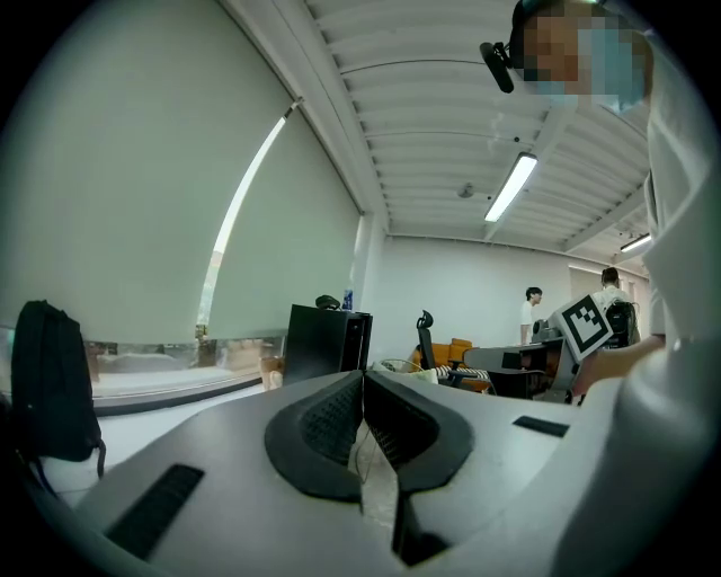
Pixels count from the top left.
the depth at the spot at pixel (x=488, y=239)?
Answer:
2.61 m
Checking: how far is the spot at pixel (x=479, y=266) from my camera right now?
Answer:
2.72 m
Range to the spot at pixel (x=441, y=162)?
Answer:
1.63 m
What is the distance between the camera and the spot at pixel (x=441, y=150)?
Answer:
1.46 m
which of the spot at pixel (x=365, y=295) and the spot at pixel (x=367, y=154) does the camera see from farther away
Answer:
The spot at pixel (x=365, y=295)
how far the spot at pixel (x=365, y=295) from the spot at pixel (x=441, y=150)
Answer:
2.05 m
